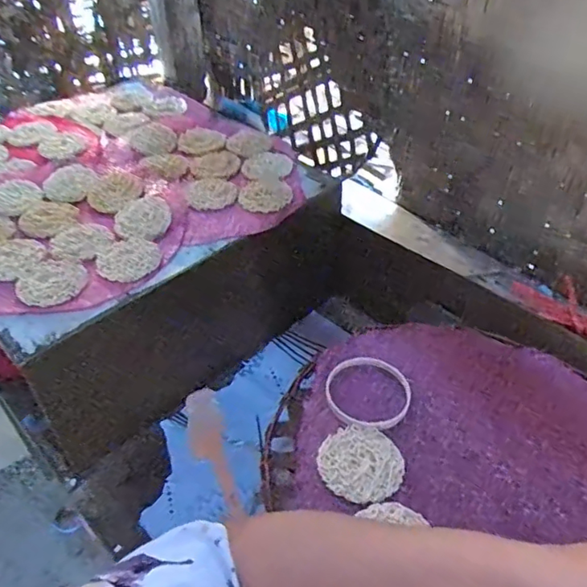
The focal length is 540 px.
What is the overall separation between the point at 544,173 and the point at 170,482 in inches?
27.31

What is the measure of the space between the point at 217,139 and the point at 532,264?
0.574 m

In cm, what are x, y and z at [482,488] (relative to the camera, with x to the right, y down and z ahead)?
(17.9, 18.5, 51.6)

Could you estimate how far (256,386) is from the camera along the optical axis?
2.828ft

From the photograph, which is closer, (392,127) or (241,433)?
(241,433)

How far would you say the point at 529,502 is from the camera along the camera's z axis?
0.503m

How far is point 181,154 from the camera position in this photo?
0.919 m

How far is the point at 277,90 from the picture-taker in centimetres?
113.1

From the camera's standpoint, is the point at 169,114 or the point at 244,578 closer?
the point at 244,578

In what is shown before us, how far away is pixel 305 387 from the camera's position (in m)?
0.591

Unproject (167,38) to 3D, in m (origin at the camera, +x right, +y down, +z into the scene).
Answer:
(-0.297, -0.601, 1.286)

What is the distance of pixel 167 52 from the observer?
1304 mm

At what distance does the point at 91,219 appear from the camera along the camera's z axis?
30.79 inches

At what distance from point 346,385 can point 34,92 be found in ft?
3.183

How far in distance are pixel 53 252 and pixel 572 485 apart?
2.180ft

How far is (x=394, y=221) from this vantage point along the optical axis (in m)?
1.006

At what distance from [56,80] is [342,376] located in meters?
1.005

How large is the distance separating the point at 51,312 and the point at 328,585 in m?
0.475

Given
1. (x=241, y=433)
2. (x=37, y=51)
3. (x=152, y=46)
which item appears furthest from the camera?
(x=152, y=46)

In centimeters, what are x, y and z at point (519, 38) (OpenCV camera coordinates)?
(30.3, -34.3, 73.2)

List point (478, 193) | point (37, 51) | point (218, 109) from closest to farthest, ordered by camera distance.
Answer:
point (478, 193) → point (37, 51) → point (218, 109)

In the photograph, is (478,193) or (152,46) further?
(152,46)

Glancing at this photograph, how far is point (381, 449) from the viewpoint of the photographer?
0.532 meters
